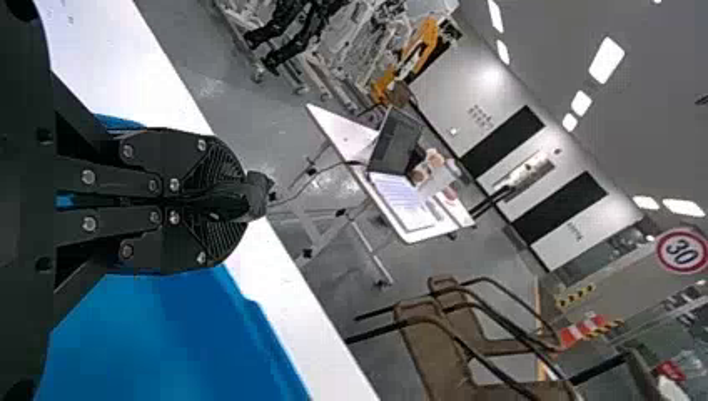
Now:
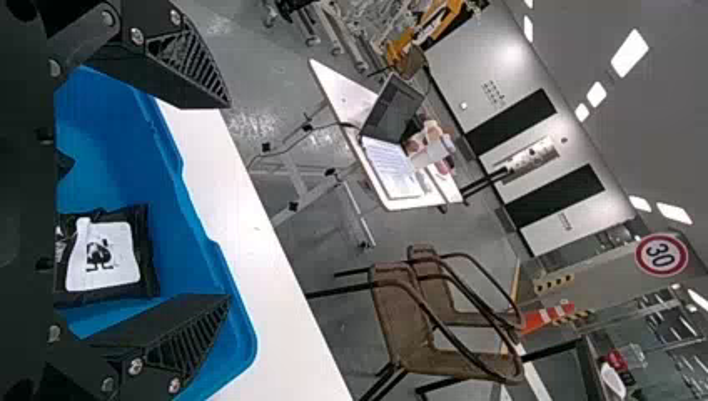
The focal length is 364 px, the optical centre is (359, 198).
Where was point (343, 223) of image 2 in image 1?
[356, 263]
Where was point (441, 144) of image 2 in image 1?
[446, 170]
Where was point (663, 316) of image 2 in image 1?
[696, 315]
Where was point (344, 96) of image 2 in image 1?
[345, 135]
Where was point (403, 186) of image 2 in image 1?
[417, 216]
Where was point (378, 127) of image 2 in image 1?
[383, 161]
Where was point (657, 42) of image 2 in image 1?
[630, 46]
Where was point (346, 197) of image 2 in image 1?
[356, 237]
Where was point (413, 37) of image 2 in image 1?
[395, 74]
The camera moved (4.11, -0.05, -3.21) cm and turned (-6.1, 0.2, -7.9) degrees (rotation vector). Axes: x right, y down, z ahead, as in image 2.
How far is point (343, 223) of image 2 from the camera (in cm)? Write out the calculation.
Same point in image 1: (356, 263)
Lens distortion: small
Without the rotation = (356, 263) rotated by (6.1, -0.2, 7.9) degrees = (349, 223)
Disparity in x = 349 - 343 = 6 px, too small to triangulate
Estimated depth ≈ 235.1 cm
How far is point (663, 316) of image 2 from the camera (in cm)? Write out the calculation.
Same point in image 1: (696, 315)
Lens distortion: small
Without the rotation = (696, 315) rotated by (6.1, -0.2, 7.9) degrees = (666, 316)
Disparity in x = 666 - 663 = 3 px, too small to triangulate
Estimated depth ≈ 827.1 cm
